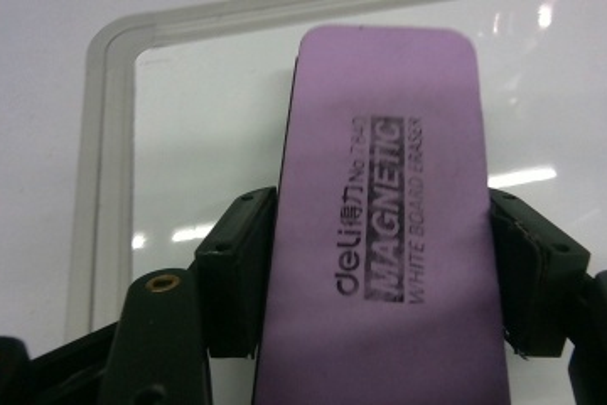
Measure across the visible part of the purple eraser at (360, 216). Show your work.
Actual size ≈ 4.7 cm
Edges: (279, 216), (488, 216)
Apparent size = 488 − 279 = 209 px
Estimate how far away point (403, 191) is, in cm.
8.3
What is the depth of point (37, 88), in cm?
14.7
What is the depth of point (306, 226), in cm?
8.2
